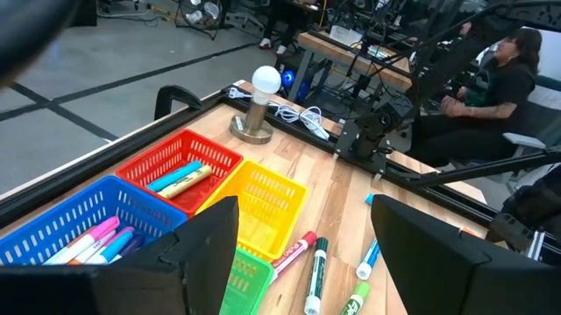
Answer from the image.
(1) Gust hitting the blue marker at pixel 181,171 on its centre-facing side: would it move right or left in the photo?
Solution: left
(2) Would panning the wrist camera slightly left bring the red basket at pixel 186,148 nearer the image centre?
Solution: yes
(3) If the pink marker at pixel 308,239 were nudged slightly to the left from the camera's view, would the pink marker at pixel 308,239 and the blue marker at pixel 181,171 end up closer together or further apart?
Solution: closer together
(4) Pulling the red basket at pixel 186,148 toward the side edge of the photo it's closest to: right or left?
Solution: left
